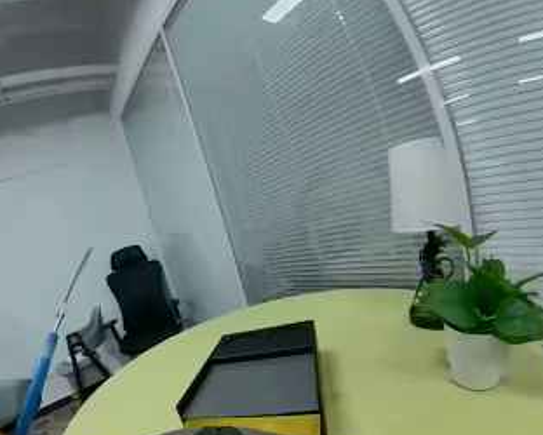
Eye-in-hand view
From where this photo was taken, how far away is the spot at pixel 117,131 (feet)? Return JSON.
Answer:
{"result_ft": 7.9}
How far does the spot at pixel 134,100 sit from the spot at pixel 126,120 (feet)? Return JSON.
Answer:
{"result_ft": 1.0}
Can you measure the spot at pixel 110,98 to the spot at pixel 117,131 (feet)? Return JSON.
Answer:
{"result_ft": 1.1}
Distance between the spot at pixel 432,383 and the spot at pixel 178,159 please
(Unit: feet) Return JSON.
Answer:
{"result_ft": 5.6}
